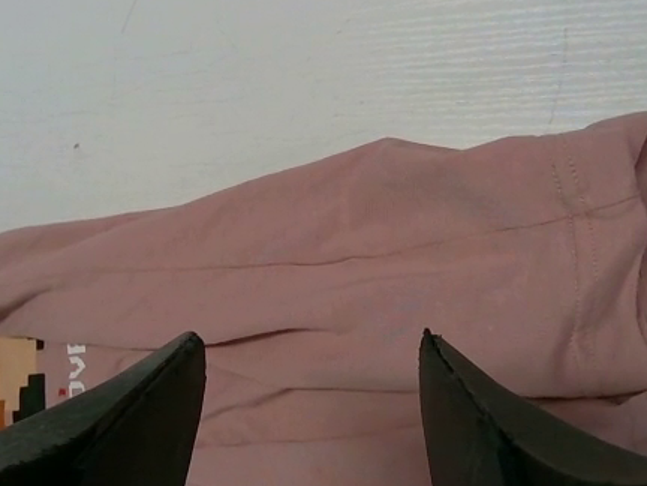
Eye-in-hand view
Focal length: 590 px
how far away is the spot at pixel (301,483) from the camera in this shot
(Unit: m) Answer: 0.256 m
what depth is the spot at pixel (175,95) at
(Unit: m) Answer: 0.334 m
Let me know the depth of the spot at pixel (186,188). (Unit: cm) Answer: 32.1 cm
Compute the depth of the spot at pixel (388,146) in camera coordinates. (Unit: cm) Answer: 25.9 cm
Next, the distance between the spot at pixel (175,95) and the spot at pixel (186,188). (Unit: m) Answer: 0.055 m
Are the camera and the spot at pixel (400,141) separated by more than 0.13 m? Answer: yes
